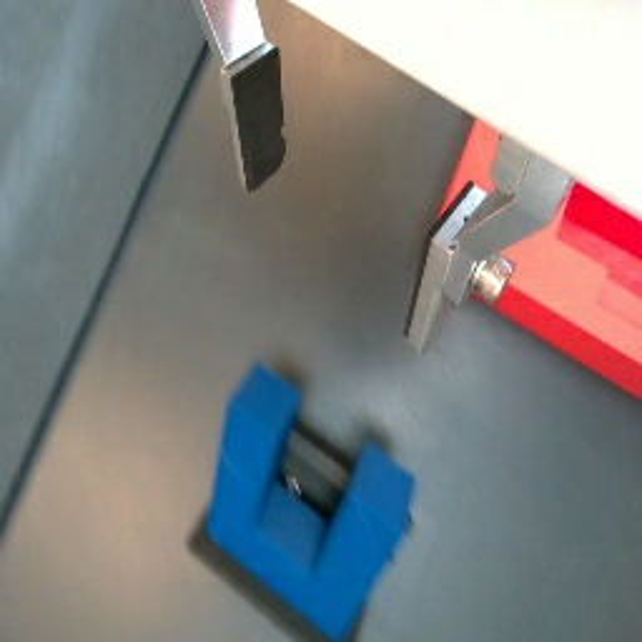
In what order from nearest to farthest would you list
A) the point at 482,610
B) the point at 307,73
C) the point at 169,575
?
the point at 482,610 → the point at 169,575 → the point at 307,73

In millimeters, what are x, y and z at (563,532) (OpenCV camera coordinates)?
(167, 107, 260)

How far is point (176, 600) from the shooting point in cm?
28.7

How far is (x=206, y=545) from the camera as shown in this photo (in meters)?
0.25

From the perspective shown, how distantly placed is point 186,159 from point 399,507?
10.09 inches

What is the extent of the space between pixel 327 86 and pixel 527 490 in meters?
0.27

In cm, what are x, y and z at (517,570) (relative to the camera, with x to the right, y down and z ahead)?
(13.7, 12.6, 26.1)

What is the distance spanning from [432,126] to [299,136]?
0.335ft

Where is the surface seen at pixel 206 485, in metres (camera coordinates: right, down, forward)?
(-0.080, 0.093, 0.292)

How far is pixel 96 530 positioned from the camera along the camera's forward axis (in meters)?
0.30

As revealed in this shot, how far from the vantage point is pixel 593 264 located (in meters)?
0.22

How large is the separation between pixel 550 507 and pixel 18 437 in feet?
1.28

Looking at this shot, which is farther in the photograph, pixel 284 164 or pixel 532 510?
pixel 284 164

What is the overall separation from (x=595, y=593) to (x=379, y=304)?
200mm

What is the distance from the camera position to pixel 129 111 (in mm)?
300

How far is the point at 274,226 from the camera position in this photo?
0.30m

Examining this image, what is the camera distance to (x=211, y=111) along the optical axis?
0.32 meters

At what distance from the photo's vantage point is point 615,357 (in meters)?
0.23

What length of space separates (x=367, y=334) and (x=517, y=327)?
106 millimetres

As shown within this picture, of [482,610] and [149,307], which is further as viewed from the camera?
[149,307]

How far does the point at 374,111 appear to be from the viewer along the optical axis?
0.993 feet

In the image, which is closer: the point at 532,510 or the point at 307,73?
the point at 532,510

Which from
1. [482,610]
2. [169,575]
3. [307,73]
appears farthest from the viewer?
[307,73]
